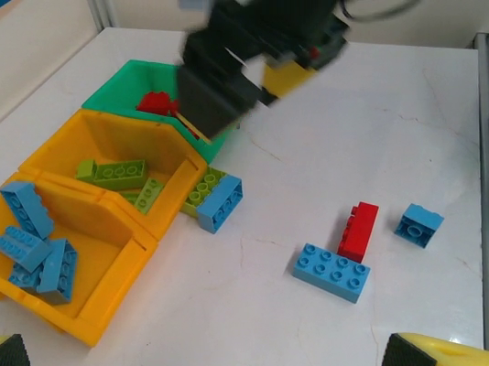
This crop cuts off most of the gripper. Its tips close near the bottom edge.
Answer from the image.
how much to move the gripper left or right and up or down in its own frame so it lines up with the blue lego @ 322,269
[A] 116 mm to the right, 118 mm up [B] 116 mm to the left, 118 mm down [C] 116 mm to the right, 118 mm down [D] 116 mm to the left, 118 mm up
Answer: C
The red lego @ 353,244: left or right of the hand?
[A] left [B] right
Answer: B
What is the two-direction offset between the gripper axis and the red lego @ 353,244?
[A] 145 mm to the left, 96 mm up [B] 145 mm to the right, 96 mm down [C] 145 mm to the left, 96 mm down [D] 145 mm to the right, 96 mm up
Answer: B
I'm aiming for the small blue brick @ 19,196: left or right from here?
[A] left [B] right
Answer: A
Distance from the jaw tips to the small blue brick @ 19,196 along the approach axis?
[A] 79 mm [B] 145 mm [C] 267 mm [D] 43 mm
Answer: C
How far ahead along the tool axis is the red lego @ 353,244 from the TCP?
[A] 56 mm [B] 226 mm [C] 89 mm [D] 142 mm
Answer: B
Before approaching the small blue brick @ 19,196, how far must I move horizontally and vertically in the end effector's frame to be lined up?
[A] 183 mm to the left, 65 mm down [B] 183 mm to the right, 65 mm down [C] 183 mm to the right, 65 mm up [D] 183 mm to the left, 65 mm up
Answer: A
